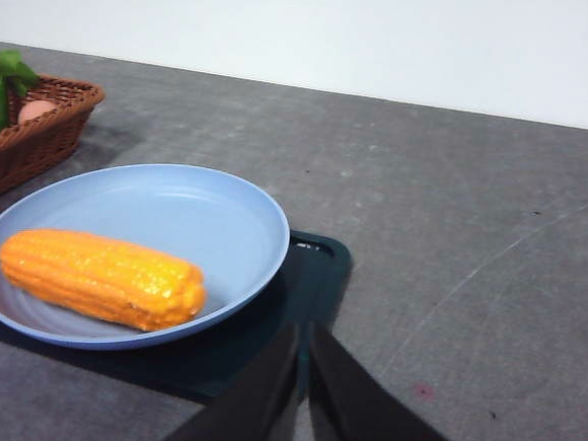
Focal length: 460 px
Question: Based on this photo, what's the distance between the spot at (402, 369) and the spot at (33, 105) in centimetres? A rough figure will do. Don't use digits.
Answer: forty-two centimetres

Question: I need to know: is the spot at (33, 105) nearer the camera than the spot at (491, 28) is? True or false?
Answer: true

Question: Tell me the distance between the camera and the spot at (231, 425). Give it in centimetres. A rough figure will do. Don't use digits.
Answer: seven centimetres

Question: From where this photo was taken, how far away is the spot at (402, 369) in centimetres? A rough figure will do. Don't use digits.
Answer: twenty-seven centimetres

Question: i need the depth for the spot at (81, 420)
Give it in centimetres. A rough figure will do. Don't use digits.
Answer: twenty-three centimetres

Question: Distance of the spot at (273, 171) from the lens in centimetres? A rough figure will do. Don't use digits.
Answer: forty-eight centimetres

